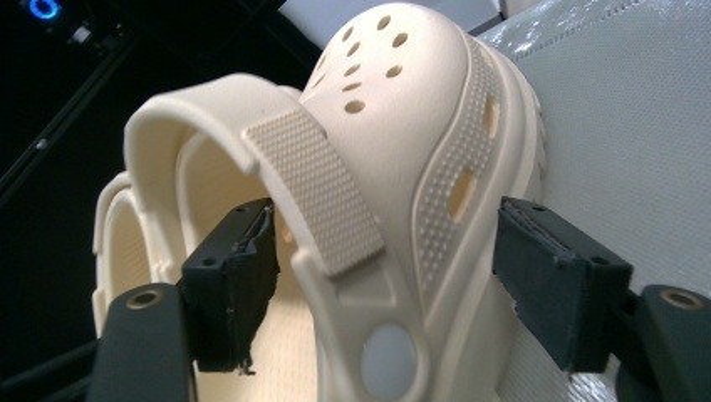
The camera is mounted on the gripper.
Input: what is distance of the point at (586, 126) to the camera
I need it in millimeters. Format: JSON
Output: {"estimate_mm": 141}
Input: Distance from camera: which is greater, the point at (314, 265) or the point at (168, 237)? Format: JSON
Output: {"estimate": "point at (168, 237)"}
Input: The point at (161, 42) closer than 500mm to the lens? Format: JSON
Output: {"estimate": false}
